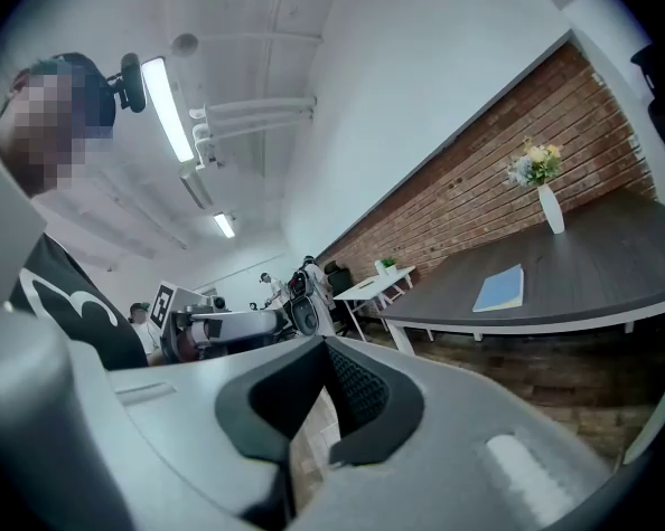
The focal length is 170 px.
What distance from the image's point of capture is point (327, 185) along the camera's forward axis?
192.6 cm

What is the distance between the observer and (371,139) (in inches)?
44.48

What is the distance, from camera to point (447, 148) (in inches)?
32.25

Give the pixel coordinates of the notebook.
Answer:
(498, 290)

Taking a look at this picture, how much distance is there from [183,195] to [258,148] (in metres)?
1.668

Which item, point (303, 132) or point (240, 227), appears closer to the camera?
point (303, 132)

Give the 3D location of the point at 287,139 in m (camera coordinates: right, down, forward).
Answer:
(-0.650, -1.837, 2.059)

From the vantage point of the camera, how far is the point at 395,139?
969mm

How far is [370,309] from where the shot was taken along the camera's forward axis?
245.2 cm

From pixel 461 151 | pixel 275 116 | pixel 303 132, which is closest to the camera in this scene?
pixel 461 151

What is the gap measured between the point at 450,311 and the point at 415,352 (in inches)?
45.97

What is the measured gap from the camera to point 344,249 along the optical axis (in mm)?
2520

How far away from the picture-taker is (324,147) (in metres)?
1.646

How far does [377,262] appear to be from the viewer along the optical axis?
170.5 centimetres

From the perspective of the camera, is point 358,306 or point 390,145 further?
point 358,306

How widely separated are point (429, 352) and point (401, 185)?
144.4 cm

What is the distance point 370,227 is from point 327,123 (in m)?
1.200

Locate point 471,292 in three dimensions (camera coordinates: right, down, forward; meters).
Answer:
(0.513, 0.104, 0.530)
